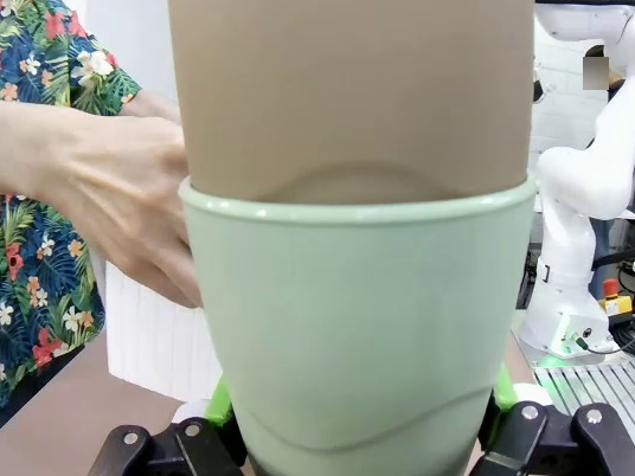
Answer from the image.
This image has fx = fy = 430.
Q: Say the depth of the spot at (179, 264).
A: Around 21.7 centimetres.
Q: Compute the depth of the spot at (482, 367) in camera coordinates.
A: Around 7.9 centimetres.
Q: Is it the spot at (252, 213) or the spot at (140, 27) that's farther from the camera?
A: The spot at (140, 27).
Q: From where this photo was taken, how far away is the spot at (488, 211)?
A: Around 6.3 centimetres.
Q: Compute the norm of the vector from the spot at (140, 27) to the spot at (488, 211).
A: Around 256.3 centimetres.
